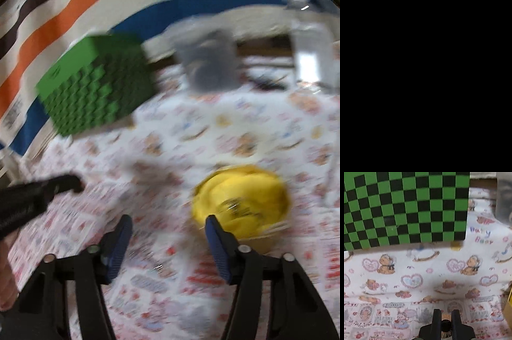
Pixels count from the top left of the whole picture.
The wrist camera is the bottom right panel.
The pink-and-white teddy-bear cloth near [350, 283] and the spot at [457, 225] sit about 20.7 centimeters from each other.
The camera sees the spot at [436, 278] at a depth of 23.2 centimeters.
From the lens, the green-and-black checkered box near [397, 198] is about 14.3 centimeters away.
Given the spot at [395, 231] and the spot at [508, 308], the farther one from the lens is the spot at [508, 308].
Of the spot at [468, 326] and the pink-and-white teddy-bear cloth near [350, 283], the lower depth value goes to the spot at [468, 326].
The spot at [385, 175] lies at roughly 12.8 centimeters from the camera.
The image puts the spot at [359, 297] at a depth of 26.2 centimeters.
The spot at [457, 225] sits 16.3 centimeters from the camera.
